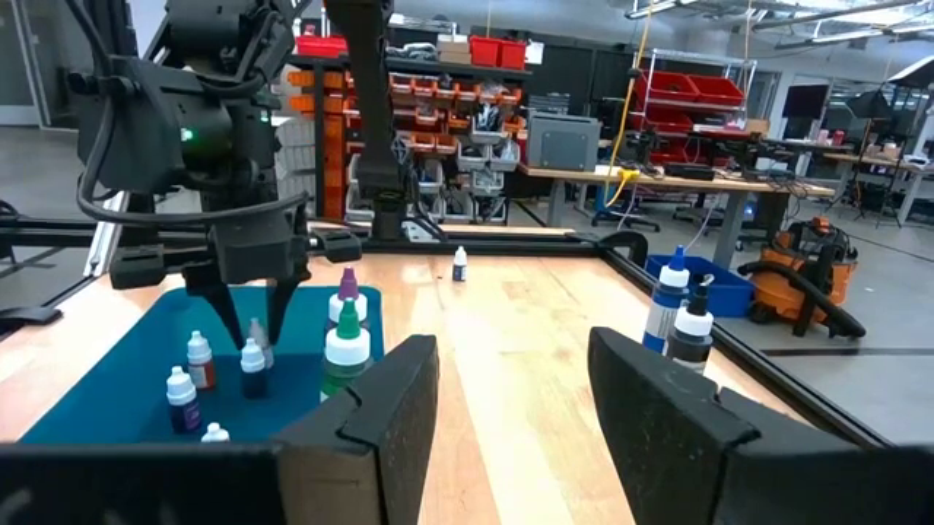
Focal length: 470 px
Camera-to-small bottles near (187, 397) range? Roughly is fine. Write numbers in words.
Thirty-three centimetres.
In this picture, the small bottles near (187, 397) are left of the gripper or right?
Left.
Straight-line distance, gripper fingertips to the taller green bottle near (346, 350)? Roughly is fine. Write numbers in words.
Twenty-one centimetres.
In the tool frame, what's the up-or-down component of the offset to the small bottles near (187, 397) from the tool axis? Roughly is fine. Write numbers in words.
Down: fifteen centimetres.
